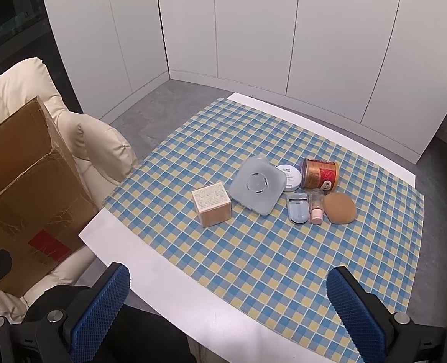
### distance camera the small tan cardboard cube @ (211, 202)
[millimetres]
347

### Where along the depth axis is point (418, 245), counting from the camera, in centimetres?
33.1

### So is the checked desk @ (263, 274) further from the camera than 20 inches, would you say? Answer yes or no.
no

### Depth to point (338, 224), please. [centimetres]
37.1

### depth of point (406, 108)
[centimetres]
90.7

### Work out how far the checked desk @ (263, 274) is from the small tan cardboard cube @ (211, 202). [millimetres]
132

